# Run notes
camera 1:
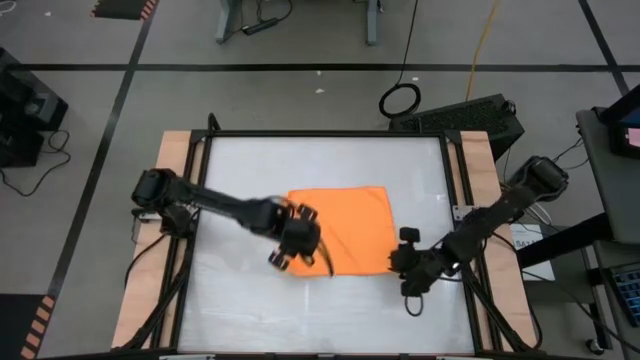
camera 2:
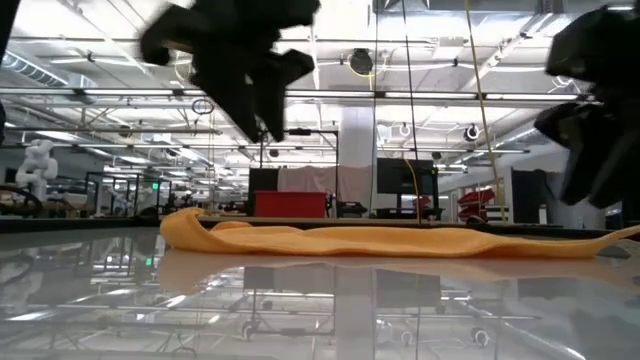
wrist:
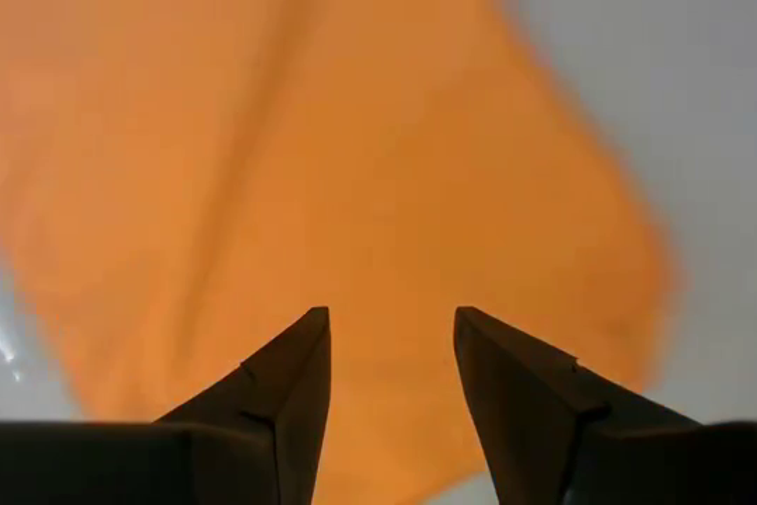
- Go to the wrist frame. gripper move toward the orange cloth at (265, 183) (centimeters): left 5.3, up 1.5 and forward 11.7
